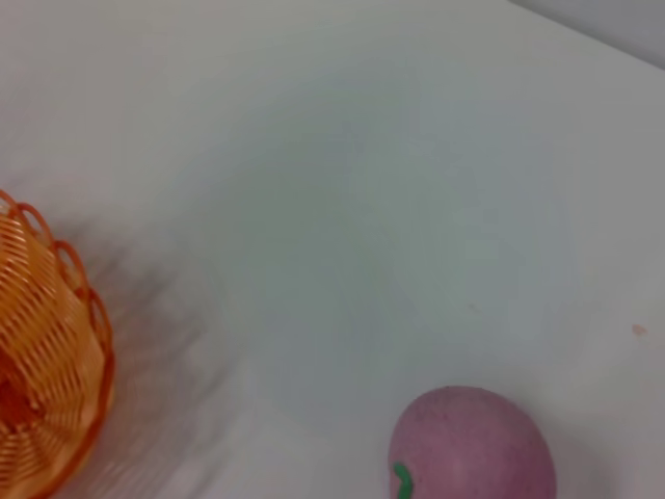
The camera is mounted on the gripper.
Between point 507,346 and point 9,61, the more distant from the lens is point 9,61.
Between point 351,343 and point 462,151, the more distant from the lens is point 462,151.
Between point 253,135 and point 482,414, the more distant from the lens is point 253,135.
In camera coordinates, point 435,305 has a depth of 30 cm.
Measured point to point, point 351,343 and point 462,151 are 12 cm apart.
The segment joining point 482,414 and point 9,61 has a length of 37 cm.
